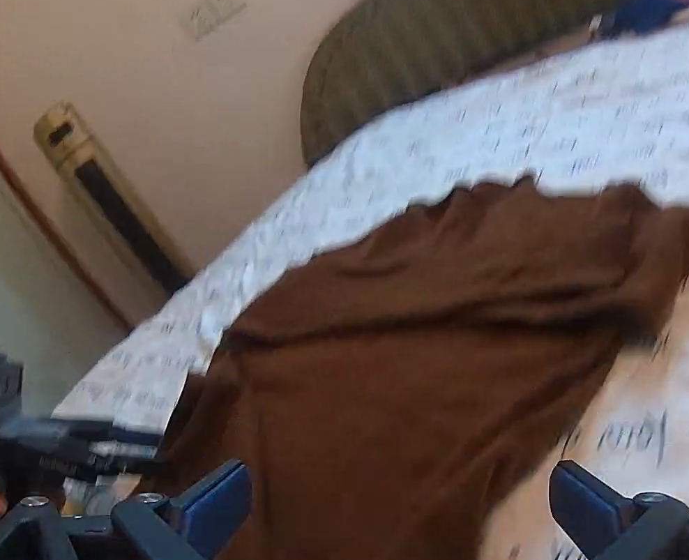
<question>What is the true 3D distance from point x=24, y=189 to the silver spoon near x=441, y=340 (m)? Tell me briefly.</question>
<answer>I can't find the silver spoon in this picture.</answer>
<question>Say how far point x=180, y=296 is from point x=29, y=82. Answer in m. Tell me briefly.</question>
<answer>That's roughly 0.981 metres.</answer>
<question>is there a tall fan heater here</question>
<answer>yep</answer>
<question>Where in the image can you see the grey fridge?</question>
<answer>I can't see the grey fridge here.</answer>
